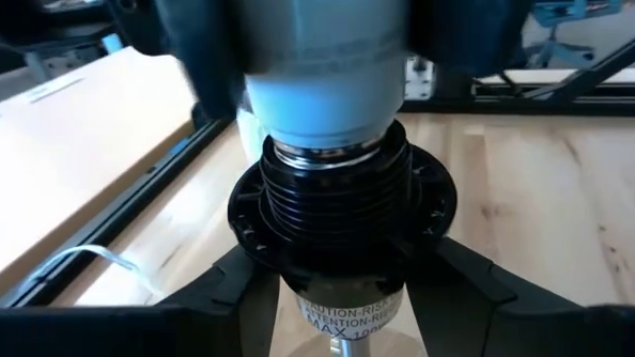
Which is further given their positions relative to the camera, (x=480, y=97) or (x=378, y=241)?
(x=480, y=97)

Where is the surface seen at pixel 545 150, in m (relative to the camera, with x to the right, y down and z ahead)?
(0.281, -0.035, 0.424)

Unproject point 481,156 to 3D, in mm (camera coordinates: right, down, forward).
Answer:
(206, -28, 434)

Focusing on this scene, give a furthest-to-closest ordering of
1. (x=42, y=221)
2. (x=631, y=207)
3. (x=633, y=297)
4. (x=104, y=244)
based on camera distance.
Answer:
(x=42, y=221)
(x=104, y=244)
(x=631, y=207)
(x=633, y=297)

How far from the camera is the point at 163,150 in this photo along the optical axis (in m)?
0.633

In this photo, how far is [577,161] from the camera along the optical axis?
39.8 cm

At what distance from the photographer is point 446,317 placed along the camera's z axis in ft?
0.254

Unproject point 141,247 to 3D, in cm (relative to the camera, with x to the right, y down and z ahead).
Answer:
(-19.8, 7.8, 38.7)

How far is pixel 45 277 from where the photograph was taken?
1.167ft

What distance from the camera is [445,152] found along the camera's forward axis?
1.485 ft

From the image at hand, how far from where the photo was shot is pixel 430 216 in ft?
0.273

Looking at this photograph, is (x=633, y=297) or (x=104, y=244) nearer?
(x=633, y=297)

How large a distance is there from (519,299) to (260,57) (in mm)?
61

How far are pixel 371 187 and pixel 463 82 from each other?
0.516 metres

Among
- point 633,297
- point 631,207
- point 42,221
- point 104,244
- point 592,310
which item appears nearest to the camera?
point 592,310

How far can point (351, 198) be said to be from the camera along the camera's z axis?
7.2 cm

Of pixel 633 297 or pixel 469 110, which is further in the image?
pixel 469 110

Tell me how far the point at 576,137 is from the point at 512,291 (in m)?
0.481

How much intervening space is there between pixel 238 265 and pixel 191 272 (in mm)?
302

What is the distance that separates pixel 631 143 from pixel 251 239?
0.513 metres

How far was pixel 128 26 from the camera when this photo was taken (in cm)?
8.3

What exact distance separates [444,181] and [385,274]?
3.1 cm

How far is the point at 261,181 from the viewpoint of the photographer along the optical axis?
0.096 m
